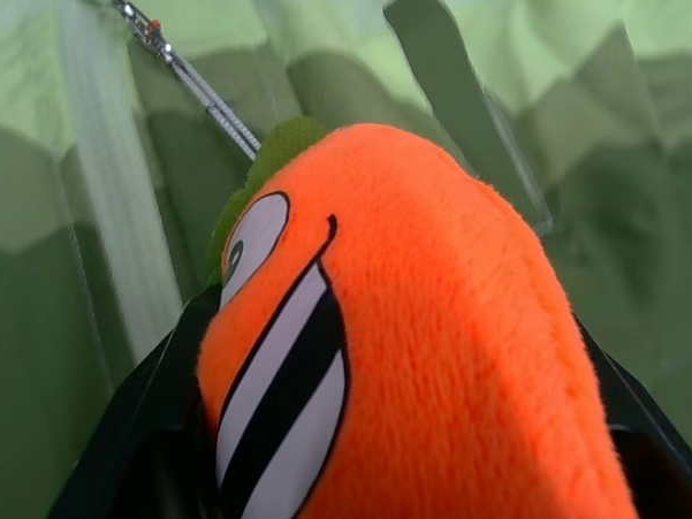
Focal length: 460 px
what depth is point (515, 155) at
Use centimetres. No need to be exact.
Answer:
15 cm
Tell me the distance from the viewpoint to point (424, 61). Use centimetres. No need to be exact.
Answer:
15 cm
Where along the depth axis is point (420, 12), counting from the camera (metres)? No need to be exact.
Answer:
0.16 m
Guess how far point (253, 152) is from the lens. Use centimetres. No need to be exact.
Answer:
12 cm
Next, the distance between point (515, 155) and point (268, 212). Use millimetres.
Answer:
103 mm
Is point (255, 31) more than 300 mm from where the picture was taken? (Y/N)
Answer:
N
